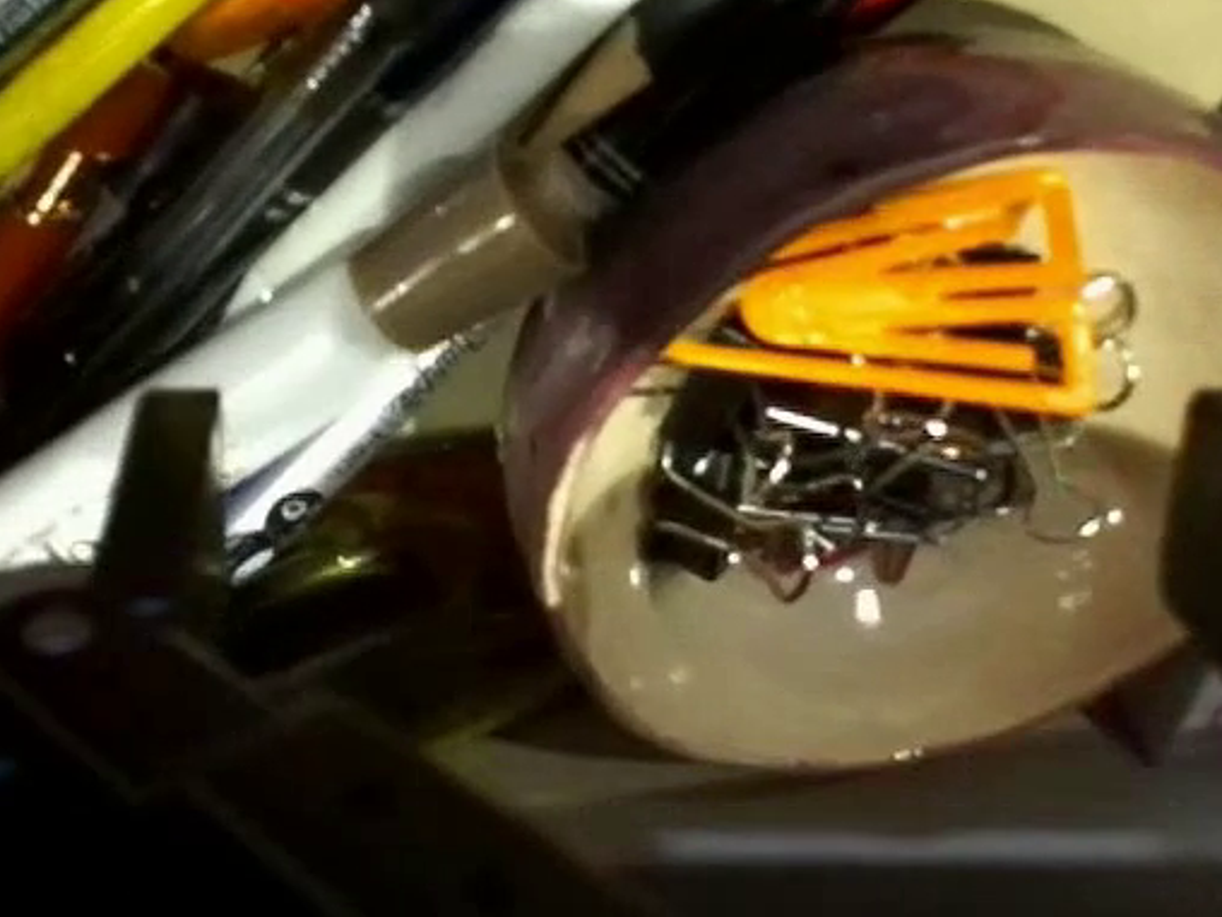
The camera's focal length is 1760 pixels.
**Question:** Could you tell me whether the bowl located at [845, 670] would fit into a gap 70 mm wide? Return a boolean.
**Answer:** false

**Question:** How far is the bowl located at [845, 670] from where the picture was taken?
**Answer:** 9.9 in

